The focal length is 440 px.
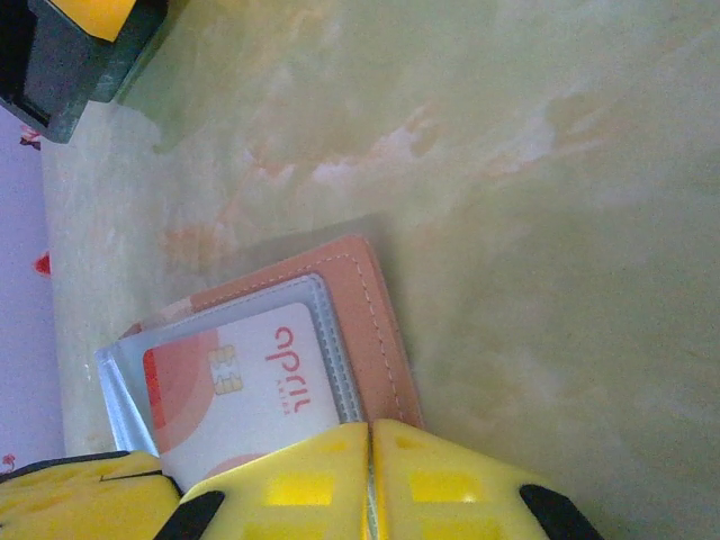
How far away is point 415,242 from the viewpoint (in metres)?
0.091

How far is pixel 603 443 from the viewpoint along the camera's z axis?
0.215 feet

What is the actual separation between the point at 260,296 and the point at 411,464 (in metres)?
0.055

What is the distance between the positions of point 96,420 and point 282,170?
13.08 inches

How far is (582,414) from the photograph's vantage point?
0.223 feet

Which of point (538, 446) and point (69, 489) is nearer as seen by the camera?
point (538, 446)

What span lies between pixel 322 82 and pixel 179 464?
10.5cm

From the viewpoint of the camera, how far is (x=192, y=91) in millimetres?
172

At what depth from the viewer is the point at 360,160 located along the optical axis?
0.102 metres

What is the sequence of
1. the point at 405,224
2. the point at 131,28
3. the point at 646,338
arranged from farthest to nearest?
the point at 131,28 → the point at 405,224 → the point at 646,338

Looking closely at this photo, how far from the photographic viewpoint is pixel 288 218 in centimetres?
12.6

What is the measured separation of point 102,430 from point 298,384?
0.315 m

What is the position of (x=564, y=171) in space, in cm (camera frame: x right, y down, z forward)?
(3.1, -1.5, 6.8)

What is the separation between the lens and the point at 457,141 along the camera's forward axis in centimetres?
8.2

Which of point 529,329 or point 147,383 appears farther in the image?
point 147,383

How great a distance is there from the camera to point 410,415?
9.1cm

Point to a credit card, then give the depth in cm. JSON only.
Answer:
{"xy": [242, 377], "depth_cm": 10.6}

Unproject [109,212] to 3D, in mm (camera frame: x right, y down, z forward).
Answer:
(-163, -38, 280)
